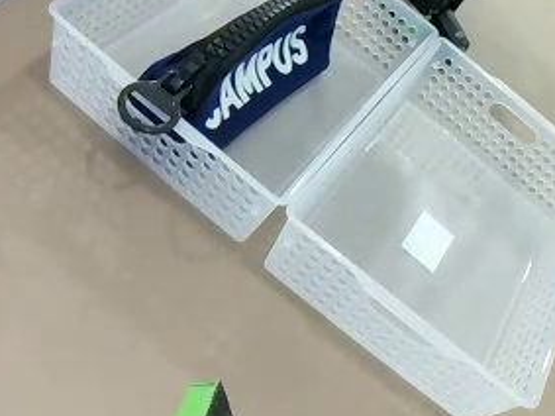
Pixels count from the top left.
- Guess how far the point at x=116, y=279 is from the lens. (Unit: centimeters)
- 46.1 cm.
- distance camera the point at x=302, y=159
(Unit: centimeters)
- 58.2 cm.
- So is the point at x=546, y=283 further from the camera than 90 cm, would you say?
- No.
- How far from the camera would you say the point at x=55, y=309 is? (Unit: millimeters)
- 433 mm.
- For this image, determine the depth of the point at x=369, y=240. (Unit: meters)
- 0.561 m.
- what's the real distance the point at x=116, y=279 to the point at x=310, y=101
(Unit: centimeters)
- 25.3 cm.
